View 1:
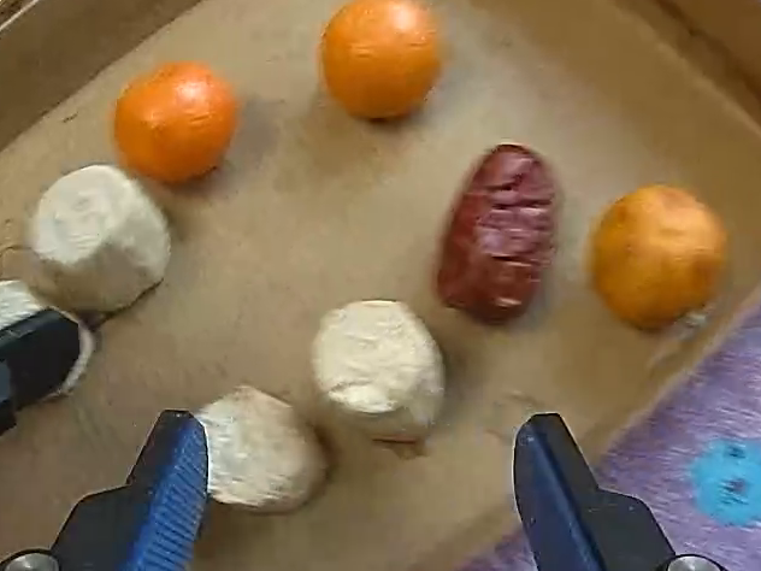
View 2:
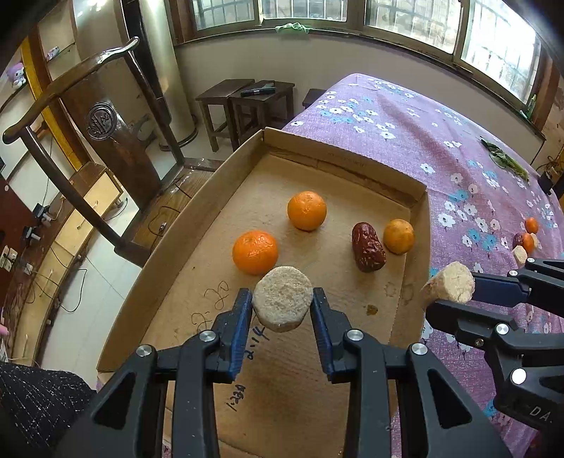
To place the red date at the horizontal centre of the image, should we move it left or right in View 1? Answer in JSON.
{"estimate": "left"}
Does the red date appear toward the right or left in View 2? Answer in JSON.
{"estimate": "right"}
